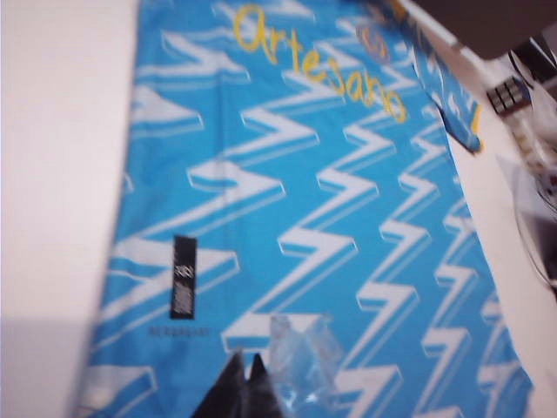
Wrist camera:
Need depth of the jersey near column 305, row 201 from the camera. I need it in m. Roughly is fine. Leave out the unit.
0.35

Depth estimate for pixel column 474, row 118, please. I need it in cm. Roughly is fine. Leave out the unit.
72

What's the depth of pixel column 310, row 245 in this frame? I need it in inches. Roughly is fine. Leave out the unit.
13

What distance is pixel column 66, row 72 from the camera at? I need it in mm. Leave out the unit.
255

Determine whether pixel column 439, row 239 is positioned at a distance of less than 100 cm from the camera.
yes

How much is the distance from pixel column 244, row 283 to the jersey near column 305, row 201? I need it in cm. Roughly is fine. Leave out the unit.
10

